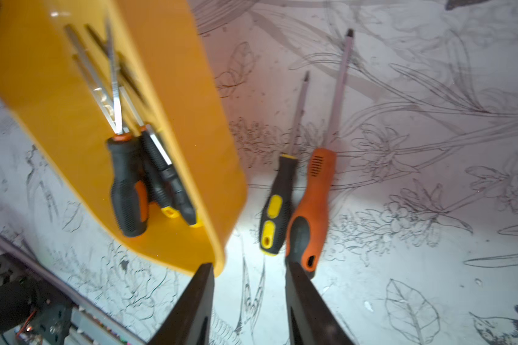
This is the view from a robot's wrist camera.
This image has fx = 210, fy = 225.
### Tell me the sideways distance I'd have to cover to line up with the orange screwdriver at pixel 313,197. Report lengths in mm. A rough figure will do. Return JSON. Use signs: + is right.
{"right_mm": 51}

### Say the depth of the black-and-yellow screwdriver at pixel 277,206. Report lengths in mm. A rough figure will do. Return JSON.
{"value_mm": 177}

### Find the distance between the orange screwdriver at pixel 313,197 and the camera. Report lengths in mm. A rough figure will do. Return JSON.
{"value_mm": 166}

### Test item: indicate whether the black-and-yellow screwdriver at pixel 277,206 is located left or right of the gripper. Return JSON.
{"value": "right"}

